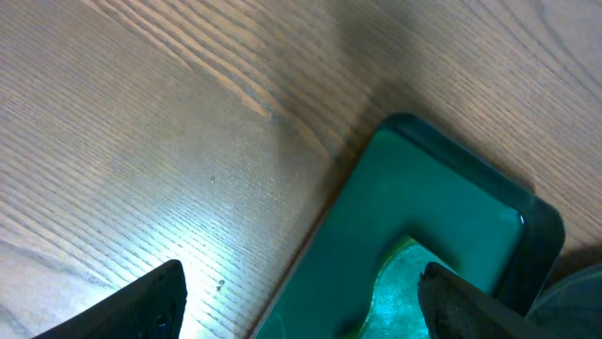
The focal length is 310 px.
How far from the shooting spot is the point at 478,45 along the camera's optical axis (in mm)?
287

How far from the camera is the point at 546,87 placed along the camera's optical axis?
29.5 cm

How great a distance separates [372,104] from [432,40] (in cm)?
8.6

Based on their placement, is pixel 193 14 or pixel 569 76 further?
pixel 569 76

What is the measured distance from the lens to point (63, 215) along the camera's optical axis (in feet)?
0.783

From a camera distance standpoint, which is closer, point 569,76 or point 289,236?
point 289,236

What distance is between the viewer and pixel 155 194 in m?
0.248

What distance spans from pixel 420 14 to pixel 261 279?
277 millimetres

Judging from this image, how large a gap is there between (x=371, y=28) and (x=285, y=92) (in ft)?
0.322

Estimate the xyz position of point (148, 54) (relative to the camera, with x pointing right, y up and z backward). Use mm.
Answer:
(-128, 95, -249)

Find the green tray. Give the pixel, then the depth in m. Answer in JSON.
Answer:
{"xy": [303, 277], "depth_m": 0.260}

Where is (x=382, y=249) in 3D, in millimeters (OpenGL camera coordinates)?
(70, -70, -270)

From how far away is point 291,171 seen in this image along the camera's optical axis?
262 millimetres

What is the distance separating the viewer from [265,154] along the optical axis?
0.260m

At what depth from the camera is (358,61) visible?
27.2 cm

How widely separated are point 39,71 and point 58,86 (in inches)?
0.72

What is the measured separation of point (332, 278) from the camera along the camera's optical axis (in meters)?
0.263
